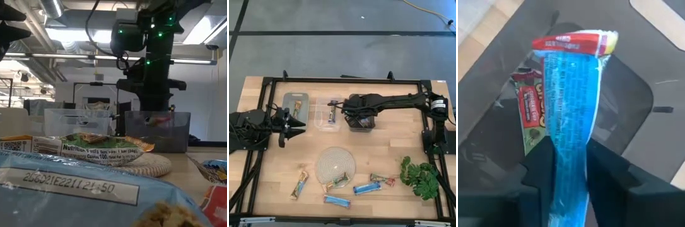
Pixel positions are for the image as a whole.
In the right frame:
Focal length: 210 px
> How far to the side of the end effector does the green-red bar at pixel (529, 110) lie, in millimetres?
21mm to the left
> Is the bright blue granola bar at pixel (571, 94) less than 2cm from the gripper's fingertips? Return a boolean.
False
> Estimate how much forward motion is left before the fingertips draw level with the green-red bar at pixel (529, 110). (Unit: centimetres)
Around 4.4cm
